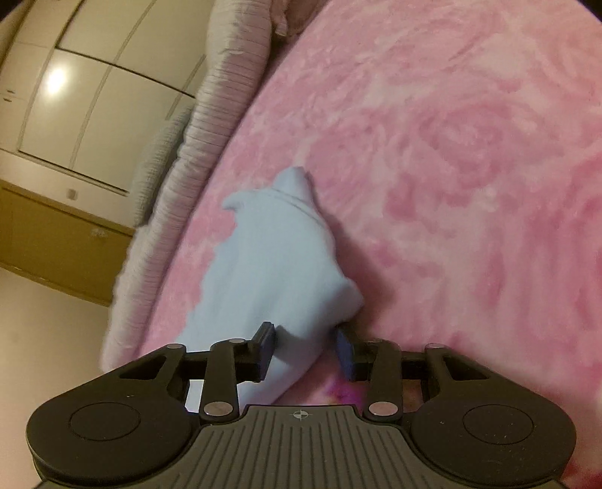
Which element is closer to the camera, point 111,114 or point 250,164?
point 250,164

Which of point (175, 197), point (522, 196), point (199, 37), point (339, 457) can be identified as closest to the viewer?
point (339, 457)

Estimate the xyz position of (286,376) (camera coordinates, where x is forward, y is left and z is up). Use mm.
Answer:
(149, 3, -69)

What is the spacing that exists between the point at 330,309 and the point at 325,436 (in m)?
0.091

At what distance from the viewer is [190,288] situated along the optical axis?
54.9 cm

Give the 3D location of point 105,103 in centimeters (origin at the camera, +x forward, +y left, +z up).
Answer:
(145.9, 134.5, 111.2)

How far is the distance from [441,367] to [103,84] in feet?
7.520

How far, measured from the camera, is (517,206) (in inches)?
4.24

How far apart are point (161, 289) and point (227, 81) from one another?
64.2cm

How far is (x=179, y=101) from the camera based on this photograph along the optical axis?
1656 millimetres

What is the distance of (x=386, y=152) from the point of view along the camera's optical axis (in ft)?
0.663

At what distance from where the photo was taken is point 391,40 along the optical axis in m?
0.230

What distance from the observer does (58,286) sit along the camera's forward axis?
5.934ft

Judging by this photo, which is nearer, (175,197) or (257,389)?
(257,389)

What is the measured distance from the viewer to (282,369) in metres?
0.148

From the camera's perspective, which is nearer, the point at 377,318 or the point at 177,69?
the point at 377,318

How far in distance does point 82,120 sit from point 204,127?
5.691 feet

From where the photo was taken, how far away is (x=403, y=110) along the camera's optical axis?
0.644ft

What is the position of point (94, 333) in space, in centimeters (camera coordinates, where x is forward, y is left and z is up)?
(188.3, 168.3, -66.2)

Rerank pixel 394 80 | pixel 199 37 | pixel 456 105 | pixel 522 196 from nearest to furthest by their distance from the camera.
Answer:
pixel 522 196, pixel 456 105, pixel 394 80, pixel 199 37

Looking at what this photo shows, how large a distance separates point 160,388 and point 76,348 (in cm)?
243.6

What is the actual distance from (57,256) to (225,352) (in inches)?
98.69

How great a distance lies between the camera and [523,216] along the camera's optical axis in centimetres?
10.4
